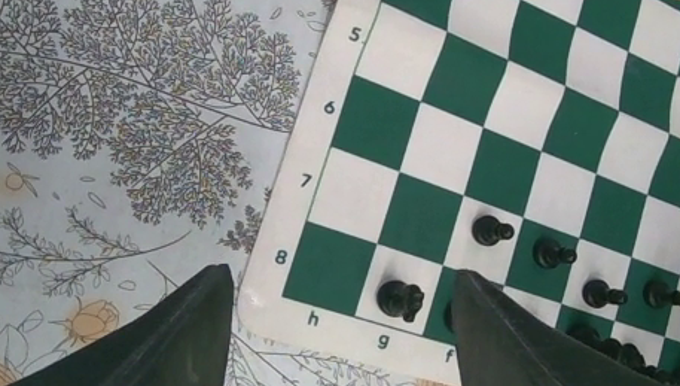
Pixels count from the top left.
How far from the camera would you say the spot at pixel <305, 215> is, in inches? approximately 11.8 inches
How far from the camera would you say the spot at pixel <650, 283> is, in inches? approximately 14.0 inches
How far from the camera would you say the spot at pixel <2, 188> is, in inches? approximately 10.5 inches
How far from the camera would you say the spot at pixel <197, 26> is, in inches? approximately 11.4 inches
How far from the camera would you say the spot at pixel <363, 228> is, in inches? approximately 12.2 inches
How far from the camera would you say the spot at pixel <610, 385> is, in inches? approximately 3.2 inches
